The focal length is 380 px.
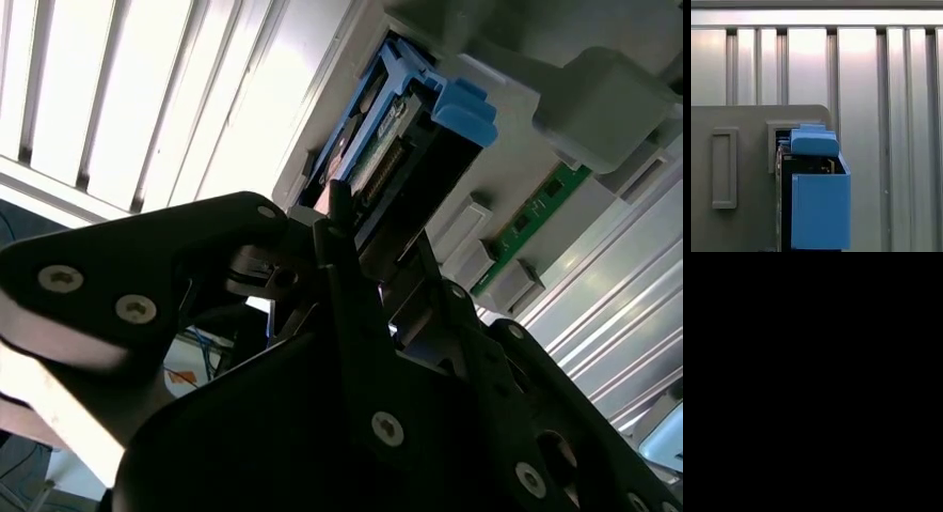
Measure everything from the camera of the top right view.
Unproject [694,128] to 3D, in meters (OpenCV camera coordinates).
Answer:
(-0.091, 0.002, 0.276)

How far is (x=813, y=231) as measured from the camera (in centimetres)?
12.3

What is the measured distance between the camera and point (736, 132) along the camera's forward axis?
0.904ft

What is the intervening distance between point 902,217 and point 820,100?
111mm

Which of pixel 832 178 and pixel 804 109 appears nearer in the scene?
pixel 832 178

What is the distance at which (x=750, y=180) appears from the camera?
0.282 metres

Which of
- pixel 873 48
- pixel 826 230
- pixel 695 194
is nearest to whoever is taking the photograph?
pixel 826 230

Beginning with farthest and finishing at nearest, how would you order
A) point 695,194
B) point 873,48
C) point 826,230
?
point 873,48, point 695,194, point 826,230

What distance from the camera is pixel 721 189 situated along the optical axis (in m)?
0.275

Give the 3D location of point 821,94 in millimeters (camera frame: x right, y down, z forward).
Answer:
(3, -25, 299)

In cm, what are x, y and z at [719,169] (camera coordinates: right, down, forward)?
(-7.1, 3.2, 27.5)

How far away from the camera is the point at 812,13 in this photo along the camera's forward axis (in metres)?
0.298

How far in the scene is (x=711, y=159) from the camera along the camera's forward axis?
0.909 ft

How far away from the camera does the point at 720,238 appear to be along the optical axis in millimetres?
280

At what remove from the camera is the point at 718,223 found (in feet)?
0.918

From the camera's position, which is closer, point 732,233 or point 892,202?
point 732,233

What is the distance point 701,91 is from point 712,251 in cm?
12.0

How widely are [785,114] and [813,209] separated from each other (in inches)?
6.62

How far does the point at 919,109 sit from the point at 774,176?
12.6 centimetres

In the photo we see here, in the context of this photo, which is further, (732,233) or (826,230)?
(732,233)

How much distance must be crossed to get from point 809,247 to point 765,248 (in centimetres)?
17.3

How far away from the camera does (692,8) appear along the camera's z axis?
0.290m

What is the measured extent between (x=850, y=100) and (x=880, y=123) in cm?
3.0
